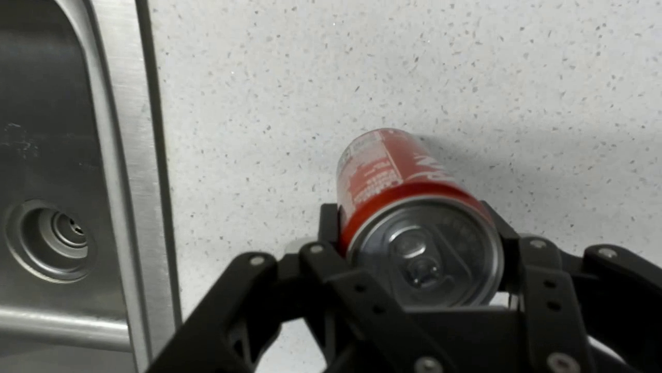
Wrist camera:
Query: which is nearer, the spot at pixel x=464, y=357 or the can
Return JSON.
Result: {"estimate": "spot at pixel x=464, y=357"}
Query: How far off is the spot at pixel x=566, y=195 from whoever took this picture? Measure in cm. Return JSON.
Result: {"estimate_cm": 25.7}
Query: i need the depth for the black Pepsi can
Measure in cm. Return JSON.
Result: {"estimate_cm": null}
